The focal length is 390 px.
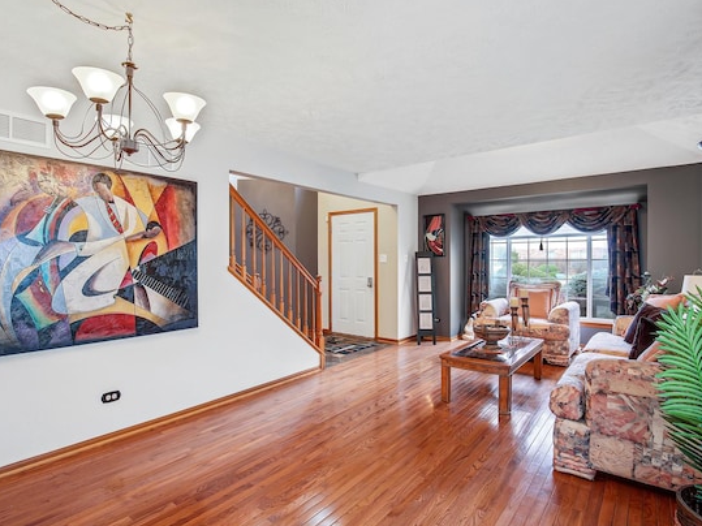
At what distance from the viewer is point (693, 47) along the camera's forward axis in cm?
211

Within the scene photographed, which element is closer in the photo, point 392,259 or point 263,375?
point 263,375

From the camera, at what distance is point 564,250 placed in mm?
6223

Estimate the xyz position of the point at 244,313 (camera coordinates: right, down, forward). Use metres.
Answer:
(-1.04, 0.49, 3.89)

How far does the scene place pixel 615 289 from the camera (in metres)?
5.52

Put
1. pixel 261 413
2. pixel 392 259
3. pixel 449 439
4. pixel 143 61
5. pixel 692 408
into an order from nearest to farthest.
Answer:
1. pixel 692 408
2. pixel 143 61
3. pixel 449 439
4. pixel 261 413
5. pixel 392 259

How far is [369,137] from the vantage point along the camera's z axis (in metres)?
3.72

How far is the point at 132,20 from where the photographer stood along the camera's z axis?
195cm

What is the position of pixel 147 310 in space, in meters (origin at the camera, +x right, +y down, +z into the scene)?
(-1.58, 0.37, 3.12)

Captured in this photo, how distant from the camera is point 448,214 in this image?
6.40 m

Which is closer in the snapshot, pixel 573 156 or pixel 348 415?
pixel 348 415

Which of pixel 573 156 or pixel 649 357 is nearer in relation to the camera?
pixel 649 357

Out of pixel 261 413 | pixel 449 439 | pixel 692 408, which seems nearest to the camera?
pixel 692 408

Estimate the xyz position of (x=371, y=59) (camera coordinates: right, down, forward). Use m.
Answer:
(0.12, -1.19, 2.29)

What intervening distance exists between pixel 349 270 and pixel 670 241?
4.46 meters

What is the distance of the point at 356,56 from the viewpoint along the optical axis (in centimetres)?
227

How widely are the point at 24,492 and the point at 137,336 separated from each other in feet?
3.59

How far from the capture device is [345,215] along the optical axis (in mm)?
6837

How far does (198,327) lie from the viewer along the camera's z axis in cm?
349

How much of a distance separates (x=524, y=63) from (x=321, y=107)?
4.75ft

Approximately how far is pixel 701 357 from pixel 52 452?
3.70 m

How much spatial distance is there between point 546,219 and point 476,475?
15.6 ft

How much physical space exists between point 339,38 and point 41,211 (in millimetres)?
2181
